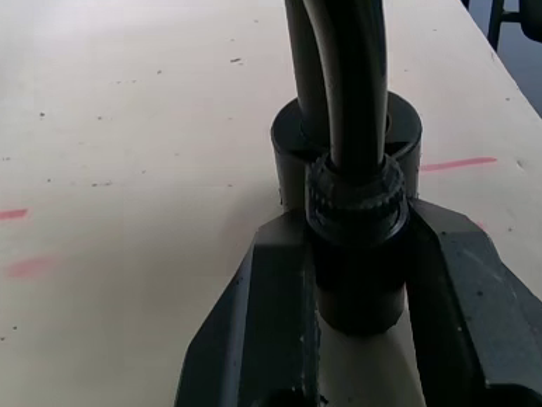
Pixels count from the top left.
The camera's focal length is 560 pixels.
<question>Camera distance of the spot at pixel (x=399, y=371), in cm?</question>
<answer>9.5 centimeters</answer>
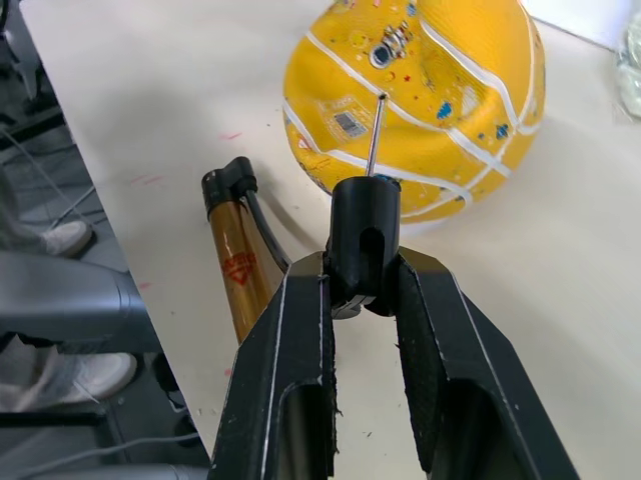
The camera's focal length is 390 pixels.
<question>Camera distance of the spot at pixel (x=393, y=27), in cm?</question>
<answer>26.6 centimeters</answer>
